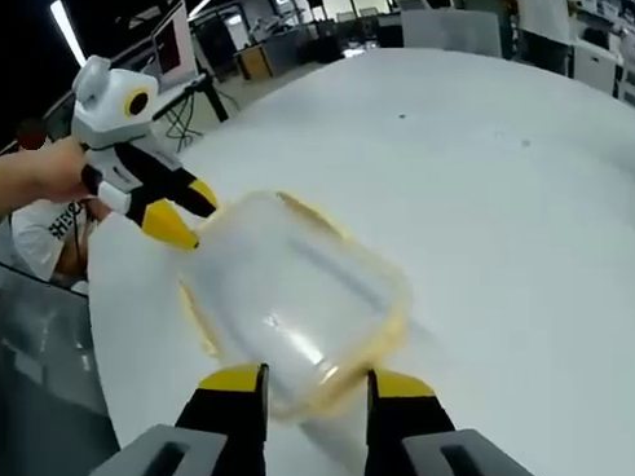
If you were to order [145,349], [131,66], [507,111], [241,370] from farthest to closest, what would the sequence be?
[131,66], [507,111], [145,349], [241,370]

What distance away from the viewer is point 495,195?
0.819 ft

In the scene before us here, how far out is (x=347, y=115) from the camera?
0.474 meters

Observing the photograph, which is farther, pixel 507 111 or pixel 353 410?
pixel 507 111

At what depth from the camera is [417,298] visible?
0.677 feet

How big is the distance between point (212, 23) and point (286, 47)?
178.8cm

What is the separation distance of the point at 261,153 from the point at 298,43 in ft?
17.330

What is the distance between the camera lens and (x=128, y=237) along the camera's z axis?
1.411 feet

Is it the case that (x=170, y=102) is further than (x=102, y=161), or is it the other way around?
(x=170, y=102)

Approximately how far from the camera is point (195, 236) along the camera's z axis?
0.202m

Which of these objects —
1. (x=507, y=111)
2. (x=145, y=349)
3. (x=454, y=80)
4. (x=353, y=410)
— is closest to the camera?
(x=353, y=410)

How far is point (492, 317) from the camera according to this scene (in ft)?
0.569

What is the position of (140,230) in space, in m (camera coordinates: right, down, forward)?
(-0.323, -0.016, 0.427)

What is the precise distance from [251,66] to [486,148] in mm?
5443

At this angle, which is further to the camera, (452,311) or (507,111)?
(507,111)

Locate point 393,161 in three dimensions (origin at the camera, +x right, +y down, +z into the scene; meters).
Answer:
(0.099, -0.100, 0.336)

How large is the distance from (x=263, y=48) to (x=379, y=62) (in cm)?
462.1

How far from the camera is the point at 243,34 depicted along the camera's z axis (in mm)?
4371

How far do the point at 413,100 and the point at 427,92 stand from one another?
2.10 inches

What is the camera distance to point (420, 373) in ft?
0.545

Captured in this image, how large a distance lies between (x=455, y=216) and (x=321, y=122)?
33.3 cm

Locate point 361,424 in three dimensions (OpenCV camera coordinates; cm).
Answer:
(3.1, 12.6, 15.3)

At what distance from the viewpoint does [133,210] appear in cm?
17.6
